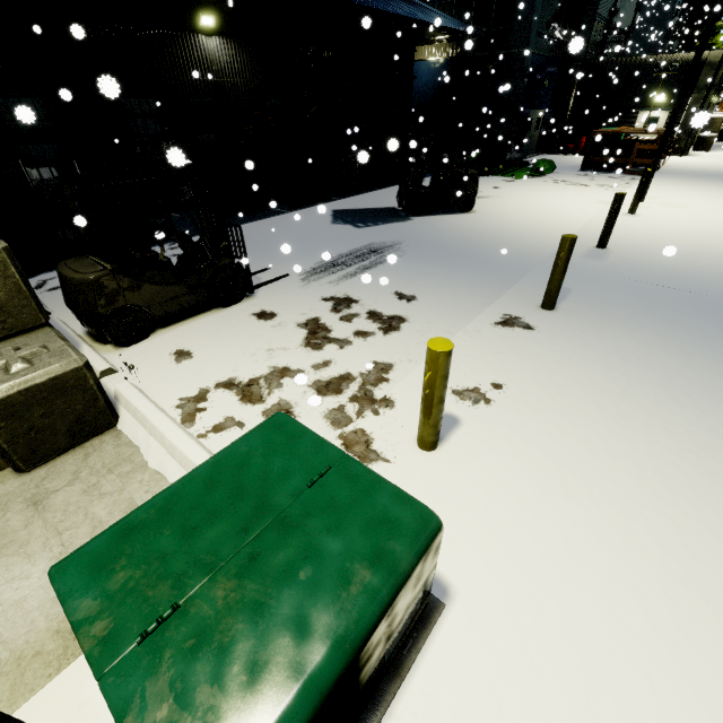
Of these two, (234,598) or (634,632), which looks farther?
(634,632)

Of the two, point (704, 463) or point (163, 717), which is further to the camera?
point (704, 463)

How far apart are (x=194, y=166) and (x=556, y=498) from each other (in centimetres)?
642

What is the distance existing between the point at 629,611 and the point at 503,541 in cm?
82

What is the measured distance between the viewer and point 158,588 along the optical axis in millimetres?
1554

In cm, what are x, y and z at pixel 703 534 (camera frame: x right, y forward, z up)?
(263, 278, -134)

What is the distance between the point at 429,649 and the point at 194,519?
1.65 meters

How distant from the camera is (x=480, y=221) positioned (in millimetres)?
10922

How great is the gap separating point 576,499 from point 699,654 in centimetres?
107

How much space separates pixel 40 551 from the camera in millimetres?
3027

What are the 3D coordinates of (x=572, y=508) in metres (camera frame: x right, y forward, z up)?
(1.73, 2.97, -1.21)

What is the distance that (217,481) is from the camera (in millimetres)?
1992

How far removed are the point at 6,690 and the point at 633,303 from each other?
832cm

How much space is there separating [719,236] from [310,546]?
1222 centimetres

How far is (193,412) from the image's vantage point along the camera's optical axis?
4172mm

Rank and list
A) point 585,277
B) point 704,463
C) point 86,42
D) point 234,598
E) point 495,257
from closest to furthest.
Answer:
point 234,598 → point 704,463 → point 585,277 → point 495,257 → point 86,42

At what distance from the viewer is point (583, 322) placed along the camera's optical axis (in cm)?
550

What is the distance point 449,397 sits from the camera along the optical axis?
414 centimetres

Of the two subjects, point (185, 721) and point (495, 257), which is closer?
point (185, 721)

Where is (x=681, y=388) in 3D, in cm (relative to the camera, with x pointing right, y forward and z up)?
(373, 421, -31)

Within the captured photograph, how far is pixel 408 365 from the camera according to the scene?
193 inches

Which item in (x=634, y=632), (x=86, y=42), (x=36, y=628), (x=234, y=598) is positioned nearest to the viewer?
(x=234, y=598)

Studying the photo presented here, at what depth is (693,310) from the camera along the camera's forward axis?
5.78 m
